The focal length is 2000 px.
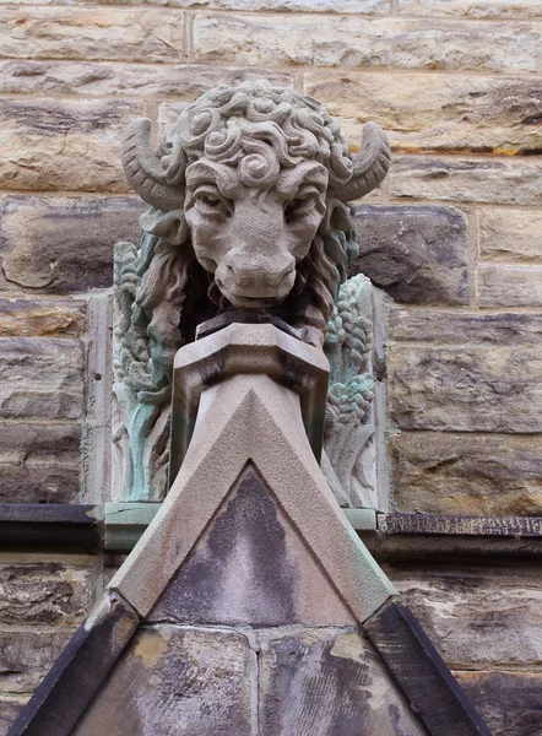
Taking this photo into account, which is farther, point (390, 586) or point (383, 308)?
point (383, 308)

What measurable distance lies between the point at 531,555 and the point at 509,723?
366 millimetres

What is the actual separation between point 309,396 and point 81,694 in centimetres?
80

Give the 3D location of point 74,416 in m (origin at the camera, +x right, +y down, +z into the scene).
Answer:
(-0.42, 0.10, 4.26)

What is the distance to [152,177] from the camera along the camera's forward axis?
146 inches

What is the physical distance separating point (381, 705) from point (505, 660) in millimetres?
1005

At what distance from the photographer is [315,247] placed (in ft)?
12.2

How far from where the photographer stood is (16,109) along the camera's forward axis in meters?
4.79

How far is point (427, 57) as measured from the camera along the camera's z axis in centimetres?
497

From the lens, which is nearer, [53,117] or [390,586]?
[390,586]

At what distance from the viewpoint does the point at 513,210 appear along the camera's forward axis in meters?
4.73

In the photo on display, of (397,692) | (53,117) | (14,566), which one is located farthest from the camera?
(53,117)

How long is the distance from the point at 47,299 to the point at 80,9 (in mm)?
904

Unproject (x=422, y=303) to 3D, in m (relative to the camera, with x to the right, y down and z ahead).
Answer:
(0.34, -0.15, 4.54)

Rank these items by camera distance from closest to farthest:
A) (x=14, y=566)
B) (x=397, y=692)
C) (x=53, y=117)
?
(x=397, y=692) → (x=14, y=566) → (x=53, y=117)

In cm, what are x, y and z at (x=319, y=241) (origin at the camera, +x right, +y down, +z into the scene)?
(9, -24, 372)

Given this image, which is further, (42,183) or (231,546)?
(42,183)

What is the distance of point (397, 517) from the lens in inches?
157

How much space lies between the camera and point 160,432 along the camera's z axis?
13.1ft

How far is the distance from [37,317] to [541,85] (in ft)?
4.64

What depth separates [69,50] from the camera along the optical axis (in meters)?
4.90

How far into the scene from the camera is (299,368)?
3.46m

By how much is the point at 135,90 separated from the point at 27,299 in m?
0.68
